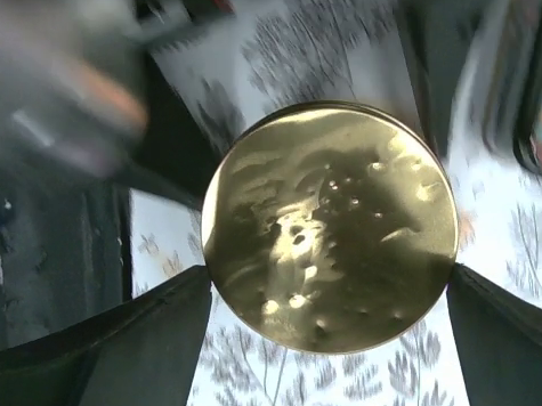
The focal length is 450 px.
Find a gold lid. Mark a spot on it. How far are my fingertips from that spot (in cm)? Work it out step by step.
Where the fingertips would meet: at (329, 276), depth ≈ 14.9 cm
Gold lid: at (329, 219), depth ≈ 13.7 cm
Ahead = object depth - fingertip depth = 13.7 - 14.9 = -1.2 cm
Right of the fingertips ≈ 0.0 cm
Down from the fingertips ≈ -1.9 cm
Distance = sqrt(ahead^2 + right^2 + down^2) = sqrt((-1.2)^2 + 0.0^2 + (-1.9)^2) = 2.2 cm
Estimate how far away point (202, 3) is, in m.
0.14
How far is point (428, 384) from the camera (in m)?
0.23
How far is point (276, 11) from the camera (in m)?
0.19
